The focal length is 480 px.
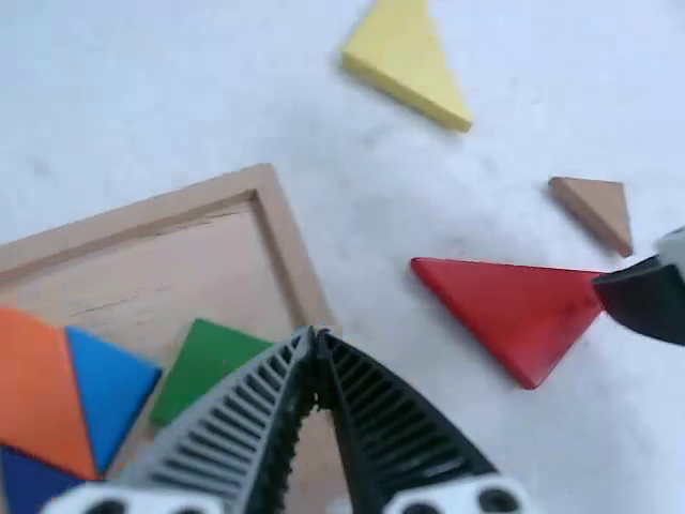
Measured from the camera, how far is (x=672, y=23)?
10.13 inches

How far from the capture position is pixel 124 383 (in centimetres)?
15.7

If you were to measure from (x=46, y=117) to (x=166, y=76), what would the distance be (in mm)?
49

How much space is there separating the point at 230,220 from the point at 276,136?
0.042 metres

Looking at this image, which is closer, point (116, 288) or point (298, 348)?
point (298, 348)

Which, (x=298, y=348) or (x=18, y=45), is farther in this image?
(x=18, y=45)

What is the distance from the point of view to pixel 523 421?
0.586ft

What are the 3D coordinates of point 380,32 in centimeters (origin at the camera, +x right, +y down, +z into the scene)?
(1.7, -10.3, 22.0)

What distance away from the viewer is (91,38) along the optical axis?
20.3cm

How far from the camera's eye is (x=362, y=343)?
179 millimetres

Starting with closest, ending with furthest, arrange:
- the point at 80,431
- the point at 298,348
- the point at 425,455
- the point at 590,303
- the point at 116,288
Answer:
the point at 425,455
the point at 298,348
the point at 80,431
the point at 116,288
the point at 590,303

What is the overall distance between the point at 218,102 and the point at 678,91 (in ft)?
0.735

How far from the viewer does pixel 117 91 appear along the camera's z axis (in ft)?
0.646

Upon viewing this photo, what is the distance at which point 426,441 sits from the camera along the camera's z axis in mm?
87

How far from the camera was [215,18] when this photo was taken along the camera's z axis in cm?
21.5

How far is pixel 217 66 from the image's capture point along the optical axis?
0.207 meters

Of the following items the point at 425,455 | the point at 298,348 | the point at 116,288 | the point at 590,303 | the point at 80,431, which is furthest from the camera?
the point at 590,303

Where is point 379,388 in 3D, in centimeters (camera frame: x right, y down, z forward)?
(0.8, 2.7, 10.2)

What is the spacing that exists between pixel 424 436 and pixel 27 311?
0.468 feet

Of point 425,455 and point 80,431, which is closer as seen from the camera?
point 425,455

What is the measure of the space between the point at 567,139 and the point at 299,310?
0.147 metres

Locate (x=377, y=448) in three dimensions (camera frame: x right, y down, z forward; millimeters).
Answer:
(6, 34, 87)

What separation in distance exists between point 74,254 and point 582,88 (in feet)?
0.765
